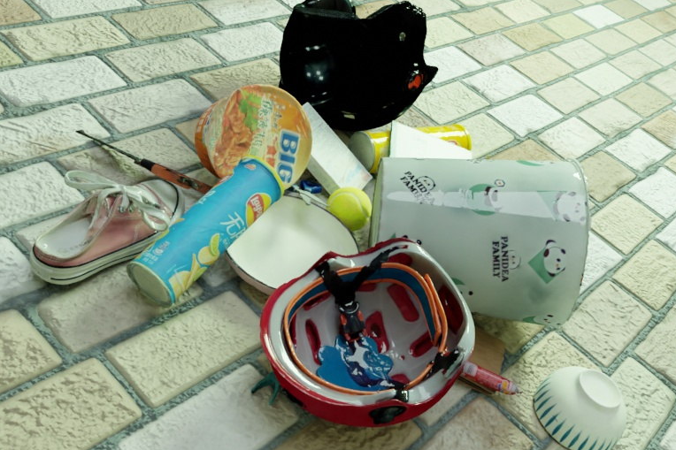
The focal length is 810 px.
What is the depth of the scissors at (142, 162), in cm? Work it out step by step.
Edge pixels: (75, 130), (210, 189)
Physical size across the line of sight: about 19.7 cm
Apparent size = sqrt((210 - 75)^2 + (189 - 130)^2) = 147 px
Depth = focal length * physical size / apparent size = 810 * 19.7 / 147 = 108.6 cm
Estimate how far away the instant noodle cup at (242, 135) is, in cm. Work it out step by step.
Edge pixels: (195, 136), (312, 136)
Physical size across the line of sight: about 16.2 cm
Apparent size = 312 - 195 = 117 px
Depth = focal length * physical size / apparent size = 810 * 16.2 / 117 = 112.2 cm
